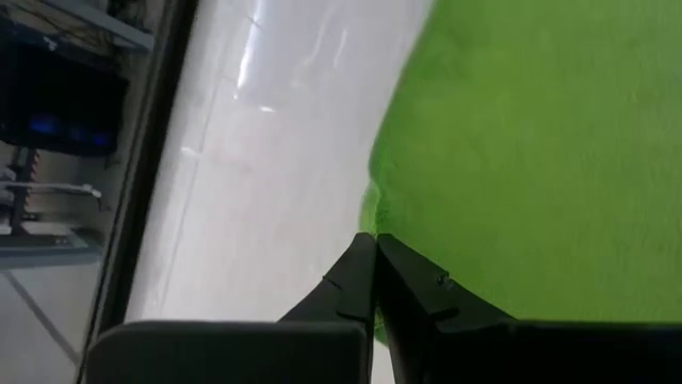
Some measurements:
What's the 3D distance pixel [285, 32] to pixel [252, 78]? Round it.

0.04 metres

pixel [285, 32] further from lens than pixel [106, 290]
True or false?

false

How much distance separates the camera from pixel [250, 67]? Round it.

0.23 metres

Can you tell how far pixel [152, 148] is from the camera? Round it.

0.28 metres

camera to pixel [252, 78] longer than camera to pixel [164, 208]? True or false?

false

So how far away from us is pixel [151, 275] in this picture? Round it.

0.27 metres

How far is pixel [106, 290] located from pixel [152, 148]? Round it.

0.12 metres

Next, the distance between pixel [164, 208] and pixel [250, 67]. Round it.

0.13 metres

